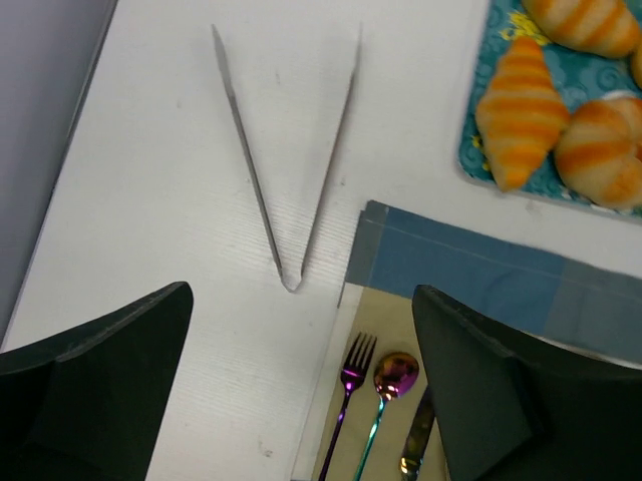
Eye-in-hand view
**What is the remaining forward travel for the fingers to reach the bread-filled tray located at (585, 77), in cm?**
roughly 30.7 centimetres

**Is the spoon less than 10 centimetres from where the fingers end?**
no

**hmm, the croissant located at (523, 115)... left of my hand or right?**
right

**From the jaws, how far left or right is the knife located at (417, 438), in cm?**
right by 10.1 centimetres

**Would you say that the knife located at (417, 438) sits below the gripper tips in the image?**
yes

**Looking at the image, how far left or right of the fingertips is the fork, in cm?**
right by 4.6 centimetres

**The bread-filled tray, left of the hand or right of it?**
right

